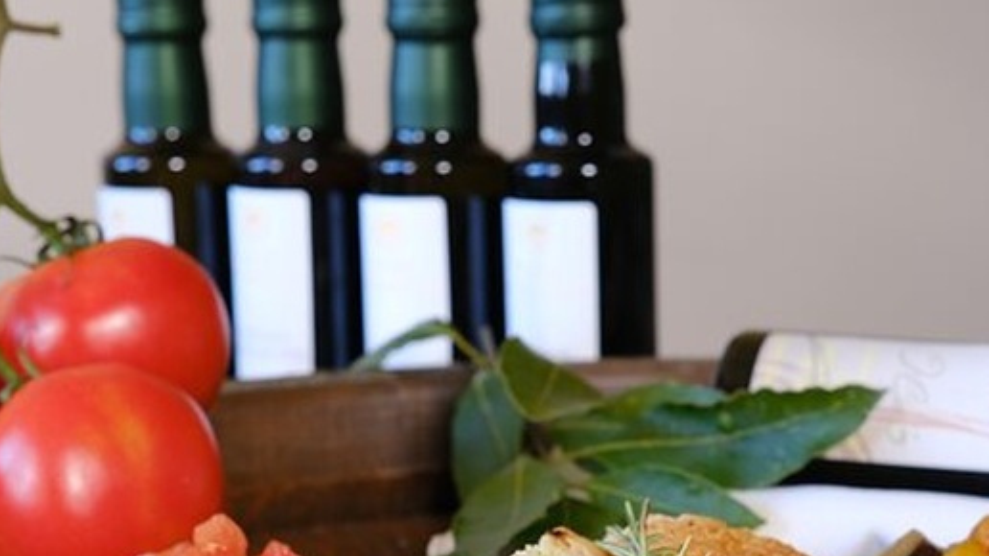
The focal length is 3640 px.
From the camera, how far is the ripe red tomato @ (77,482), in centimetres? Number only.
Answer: 99.9
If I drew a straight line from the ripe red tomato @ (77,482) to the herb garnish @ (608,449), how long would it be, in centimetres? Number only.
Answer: 19.4
